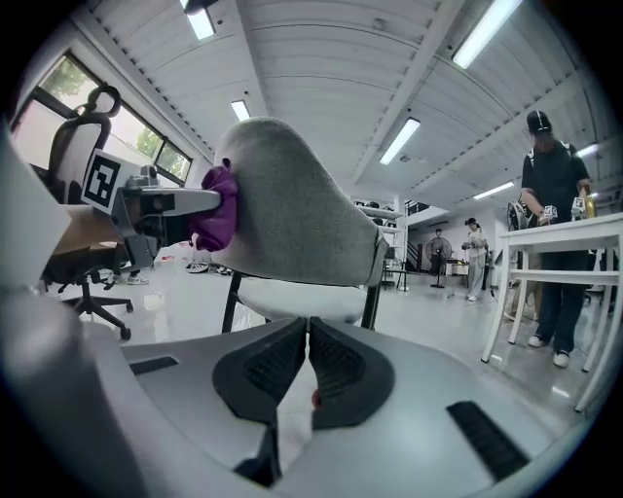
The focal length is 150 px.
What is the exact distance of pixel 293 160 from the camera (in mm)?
191

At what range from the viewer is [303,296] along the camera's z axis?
42.7cm

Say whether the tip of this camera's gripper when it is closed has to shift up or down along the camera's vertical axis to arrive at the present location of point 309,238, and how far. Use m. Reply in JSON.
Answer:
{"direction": "up", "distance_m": 0.066}

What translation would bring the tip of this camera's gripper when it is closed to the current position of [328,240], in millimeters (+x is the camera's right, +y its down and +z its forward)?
(31, -63, 107)

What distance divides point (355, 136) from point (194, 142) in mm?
3439

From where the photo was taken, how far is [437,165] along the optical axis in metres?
2.541

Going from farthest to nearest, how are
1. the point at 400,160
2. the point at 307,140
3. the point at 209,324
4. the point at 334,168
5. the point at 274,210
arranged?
the point at 334,168 > the point at 307,140 > the point at 400,160 > the point at 209,324 > the point at 274,210

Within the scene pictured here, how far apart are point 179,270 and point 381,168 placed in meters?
4.935

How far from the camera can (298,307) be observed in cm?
34.9

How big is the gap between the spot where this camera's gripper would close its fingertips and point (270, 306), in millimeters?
274

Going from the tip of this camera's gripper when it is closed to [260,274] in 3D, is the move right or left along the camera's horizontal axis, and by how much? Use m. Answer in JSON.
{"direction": "left", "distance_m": 0.075}

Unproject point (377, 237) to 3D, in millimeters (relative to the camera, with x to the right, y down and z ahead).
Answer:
(119, -18, 256)

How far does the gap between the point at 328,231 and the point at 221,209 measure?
0.505 ft

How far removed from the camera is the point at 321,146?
2791 millimetres

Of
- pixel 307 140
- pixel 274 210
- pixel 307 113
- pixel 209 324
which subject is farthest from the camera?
pixel 307 140

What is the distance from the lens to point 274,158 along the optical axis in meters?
0.192

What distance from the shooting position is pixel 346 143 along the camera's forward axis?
261.1 centimetres

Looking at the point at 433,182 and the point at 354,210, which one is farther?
the point at 433,182

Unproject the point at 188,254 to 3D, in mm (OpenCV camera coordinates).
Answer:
(-2501, 138, 2465)

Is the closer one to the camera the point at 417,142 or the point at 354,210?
the point at 354,210

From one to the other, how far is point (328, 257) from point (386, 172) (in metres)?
4.149

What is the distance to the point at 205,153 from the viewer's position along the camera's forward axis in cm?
276.4

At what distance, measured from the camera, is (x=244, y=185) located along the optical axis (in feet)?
0.679

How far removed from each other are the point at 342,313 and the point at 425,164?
13.216ft

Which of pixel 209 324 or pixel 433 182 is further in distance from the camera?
pixel 433 182

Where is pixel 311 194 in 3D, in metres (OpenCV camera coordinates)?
(-0.002, -0.076, 0.201)

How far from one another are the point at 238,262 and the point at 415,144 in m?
3.533
